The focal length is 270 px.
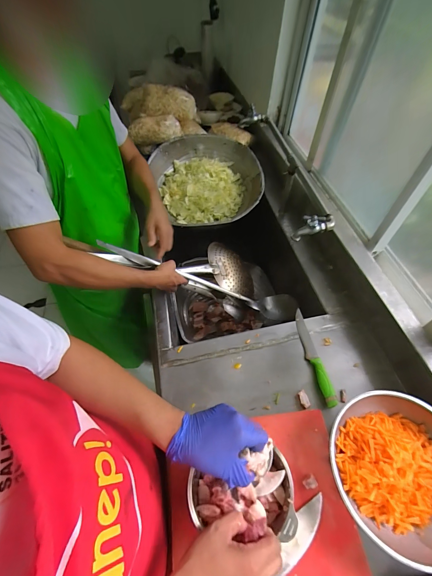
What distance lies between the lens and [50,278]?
1.896 feet

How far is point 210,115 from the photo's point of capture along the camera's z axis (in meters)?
1.401

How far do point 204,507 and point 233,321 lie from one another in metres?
0.764

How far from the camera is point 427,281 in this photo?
1291mm

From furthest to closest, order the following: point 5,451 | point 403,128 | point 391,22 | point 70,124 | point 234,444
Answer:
point 403,128, point 391,22, point 70,124, point 234,444, point 5,451

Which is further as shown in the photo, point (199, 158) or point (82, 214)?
point (199, 158)

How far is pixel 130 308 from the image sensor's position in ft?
3.127

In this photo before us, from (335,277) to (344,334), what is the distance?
0.197 meters

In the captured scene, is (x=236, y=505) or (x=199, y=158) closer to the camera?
(x=236, y=505)

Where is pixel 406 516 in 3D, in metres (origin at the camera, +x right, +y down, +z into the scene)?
(0.354, 0.428, 0.487)

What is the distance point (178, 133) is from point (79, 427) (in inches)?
47.20

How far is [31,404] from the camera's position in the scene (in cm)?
21.5

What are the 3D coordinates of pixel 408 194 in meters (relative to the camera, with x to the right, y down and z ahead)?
(0.488, -0.235, 0.693)

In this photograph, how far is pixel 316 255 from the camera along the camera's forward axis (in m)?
0.915

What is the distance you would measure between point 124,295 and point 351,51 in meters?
1.039

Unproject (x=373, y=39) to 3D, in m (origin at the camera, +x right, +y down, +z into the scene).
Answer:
(0.440, -0.691, 0.780)

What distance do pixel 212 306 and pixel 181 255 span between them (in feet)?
1.158

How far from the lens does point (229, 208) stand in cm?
122.6

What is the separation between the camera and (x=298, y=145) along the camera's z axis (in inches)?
46.57

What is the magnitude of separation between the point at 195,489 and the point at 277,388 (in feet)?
0.943

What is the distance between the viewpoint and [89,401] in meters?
0.382

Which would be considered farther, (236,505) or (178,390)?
(178,390)

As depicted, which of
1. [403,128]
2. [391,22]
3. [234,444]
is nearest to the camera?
[234,444]
